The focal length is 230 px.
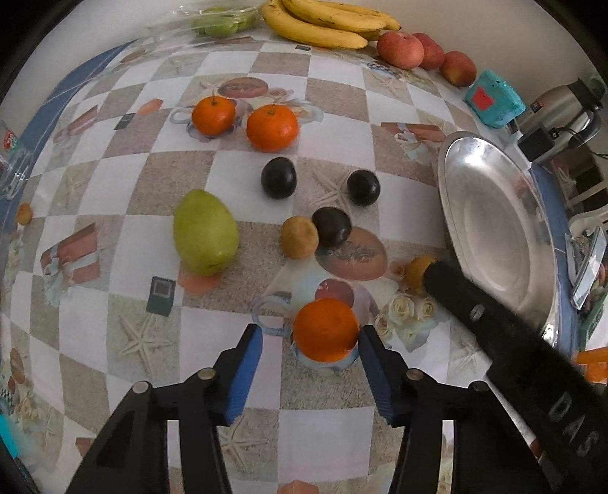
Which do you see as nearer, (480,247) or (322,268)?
(322,268)

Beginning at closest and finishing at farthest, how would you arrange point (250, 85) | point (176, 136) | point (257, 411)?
point (257, 411), point (176, 136), point (250, 85)

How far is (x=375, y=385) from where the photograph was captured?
0.084 meters

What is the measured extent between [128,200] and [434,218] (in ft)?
0.857

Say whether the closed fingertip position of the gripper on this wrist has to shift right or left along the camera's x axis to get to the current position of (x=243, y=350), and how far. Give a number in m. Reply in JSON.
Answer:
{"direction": "left", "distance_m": 0.026}

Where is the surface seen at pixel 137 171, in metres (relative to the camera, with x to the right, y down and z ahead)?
(-0.146, -0.082, 0.149)

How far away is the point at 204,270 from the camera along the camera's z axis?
123 millimetres

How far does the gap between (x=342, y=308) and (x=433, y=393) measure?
7.1 cm

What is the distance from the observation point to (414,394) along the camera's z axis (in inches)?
2.54

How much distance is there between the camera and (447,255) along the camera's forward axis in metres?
0.177

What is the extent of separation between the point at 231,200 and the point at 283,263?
6.0cm

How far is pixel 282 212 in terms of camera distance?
16.1cm

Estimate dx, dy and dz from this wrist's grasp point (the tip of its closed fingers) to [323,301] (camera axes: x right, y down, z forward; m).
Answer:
(0.009, -0.016, -0.002)

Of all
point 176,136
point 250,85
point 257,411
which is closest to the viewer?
point 257,411

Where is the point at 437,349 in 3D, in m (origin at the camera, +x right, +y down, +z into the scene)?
(0.104, 0.066, 0.158)

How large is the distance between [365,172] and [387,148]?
0.219 ft

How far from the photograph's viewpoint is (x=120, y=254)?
0.133m

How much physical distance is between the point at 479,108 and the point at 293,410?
0.487 meters

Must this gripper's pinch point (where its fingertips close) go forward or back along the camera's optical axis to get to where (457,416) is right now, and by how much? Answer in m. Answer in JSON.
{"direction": "back", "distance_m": 0.074}

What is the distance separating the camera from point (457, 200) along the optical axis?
19.2 centimetres

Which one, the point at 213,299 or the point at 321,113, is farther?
the point at 321,113

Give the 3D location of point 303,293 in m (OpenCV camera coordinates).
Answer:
(-0.003, 0.017, 0.150)

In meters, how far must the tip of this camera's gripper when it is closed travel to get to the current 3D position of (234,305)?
0.048

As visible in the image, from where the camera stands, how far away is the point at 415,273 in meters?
0.150

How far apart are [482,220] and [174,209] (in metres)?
0.290

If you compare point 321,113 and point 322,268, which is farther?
point 321,113

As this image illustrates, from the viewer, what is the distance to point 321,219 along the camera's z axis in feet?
0.481
